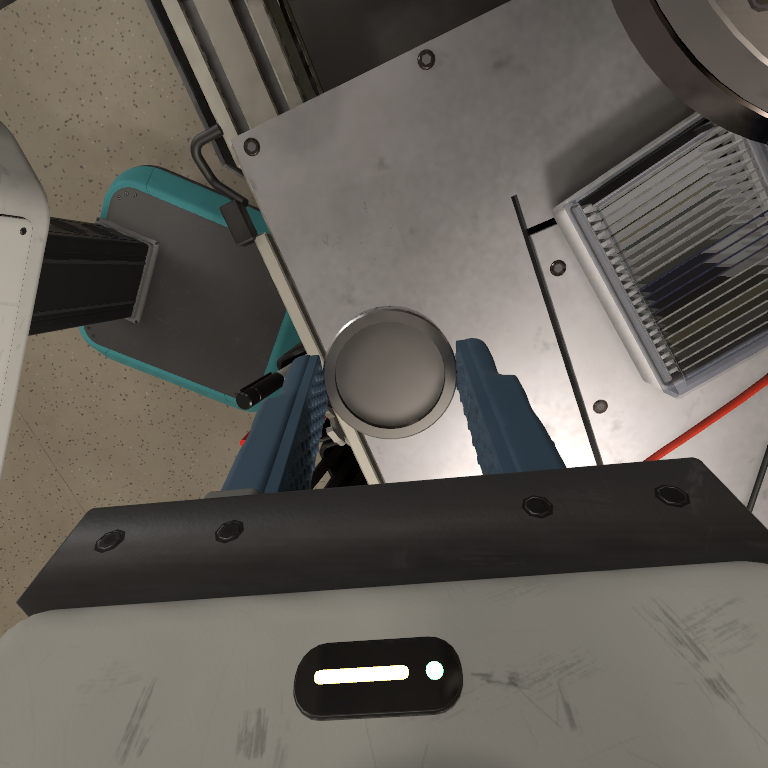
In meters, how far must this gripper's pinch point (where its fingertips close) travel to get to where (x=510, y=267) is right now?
0.139

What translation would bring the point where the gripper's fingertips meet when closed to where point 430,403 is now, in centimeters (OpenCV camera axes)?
(1.6, 1.3, 0.2)

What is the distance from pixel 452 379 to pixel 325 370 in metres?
0.047

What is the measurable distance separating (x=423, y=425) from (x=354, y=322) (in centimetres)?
4.7

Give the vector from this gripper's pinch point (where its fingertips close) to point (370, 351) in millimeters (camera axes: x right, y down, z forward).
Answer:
(-7, -7, -3)

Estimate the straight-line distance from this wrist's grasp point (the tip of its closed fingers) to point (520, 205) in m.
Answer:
0.154

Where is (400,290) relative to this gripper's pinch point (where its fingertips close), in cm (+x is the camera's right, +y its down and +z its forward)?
(0.8, -5.3, 10.3)

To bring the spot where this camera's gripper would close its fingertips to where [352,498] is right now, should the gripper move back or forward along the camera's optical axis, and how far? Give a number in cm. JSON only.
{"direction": "back", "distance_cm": 8.9}

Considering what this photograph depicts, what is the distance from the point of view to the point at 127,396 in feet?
4.154

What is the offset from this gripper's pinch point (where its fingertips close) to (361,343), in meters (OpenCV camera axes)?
(-0.011, -0.010, -0.004)

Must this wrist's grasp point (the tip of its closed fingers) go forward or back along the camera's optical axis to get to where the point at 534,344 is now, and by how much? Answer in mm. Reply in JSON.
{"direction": "forward", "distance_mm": 110}

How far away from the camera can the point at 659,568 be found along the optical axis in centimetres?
5.8

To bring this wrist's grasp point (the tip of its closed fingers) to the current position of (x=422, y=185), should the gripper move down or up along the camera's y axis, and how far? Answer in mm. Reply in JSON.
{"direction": "up", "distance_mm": 110}

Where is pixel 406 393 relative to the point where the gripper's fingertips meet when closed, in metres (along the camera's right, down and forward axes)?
(0.006, 0.009, 0.001)

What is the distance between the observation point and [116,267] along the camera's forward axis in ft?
2.621

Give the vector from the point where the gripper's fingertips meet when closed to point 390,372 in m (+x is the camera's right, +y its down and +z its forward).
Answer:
(0.000, 0.001, -0.001)

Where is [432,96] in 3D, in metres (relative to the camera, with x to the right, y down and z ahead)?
(0.027, -0.159, 0.240)

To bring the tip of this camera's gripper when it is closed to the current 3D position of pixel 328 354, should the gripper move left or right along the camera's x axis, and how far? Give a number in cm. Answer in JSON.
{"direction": "left", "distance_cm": 2.3}

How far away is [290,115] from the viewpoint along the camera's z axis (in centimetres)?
24.4

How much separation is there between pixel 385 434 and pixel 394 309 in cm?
4.8
